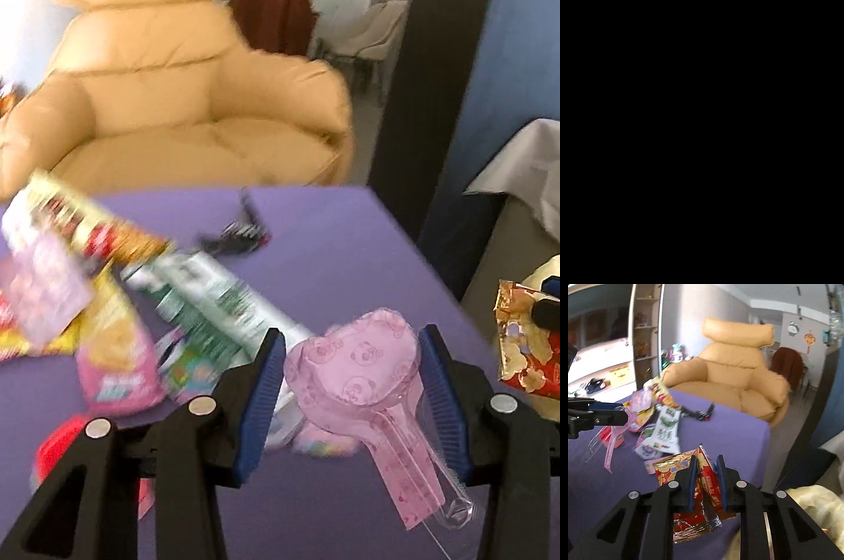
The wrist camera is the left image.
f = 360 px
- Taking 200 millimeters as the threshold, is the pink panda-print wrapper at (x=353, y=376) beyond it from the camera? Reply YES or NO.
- NO.
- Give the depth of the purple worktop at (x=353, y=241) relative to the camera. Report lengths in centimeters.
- 39 centimeters.
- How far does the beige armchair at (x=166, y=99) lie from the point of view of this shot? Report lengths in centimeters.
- 81 centimeters.
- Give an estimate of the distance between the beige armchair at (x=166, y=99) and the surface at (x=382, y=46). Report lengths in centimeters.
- 218 centimeters.
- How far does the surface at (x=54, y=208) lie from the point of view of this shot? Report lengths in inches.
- 10 inches.
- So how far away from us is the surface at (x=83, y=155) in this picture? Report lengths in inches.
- 23 inches.
